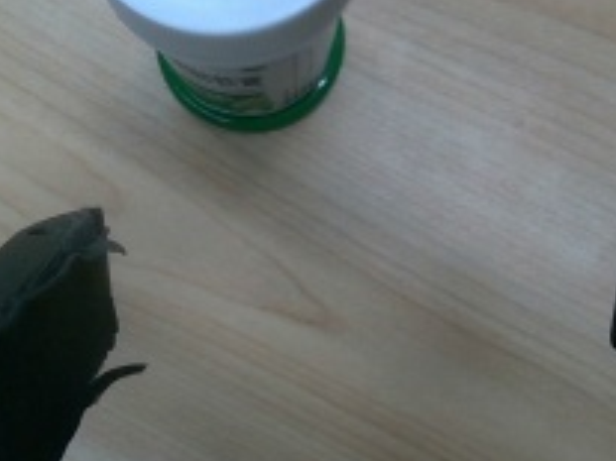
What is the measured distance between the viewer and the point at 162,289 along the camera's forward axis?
0.13 m

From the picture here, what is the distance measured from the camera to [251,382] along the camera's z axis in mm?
128

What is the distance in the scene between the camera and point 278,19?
0.08m

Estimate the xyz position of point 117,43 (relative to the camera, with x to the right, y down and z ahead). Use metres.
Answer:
(-0.040, -0.040, 0.135)

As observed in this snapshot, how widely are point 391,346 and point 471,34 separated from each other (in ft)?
0.22

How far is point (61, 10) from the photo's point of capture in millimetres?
136

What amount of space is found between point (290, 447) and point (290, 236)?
0.04 metres

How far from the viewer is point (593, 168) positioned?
13.3cm

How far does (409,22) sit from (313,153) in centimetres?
3.5

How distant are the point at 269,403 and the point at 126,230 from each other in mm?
45

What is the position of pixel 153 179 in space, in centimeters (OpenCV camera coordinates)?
(-3.2, -1.0, 13.2)

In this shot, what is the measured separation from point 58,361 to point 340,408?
0.216 feet

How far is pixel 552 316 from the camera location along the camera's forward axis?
130mm

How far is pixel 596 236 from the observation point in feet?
0.43

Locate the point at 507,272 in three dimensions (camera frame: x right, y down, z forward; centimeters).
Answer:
(4.0, 0.8, 13.1)

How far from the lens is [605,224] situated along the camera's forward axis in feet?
0.43

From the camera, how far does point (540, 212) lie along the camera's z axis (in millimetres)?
132

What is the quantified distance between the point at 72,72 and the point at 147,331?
56mm
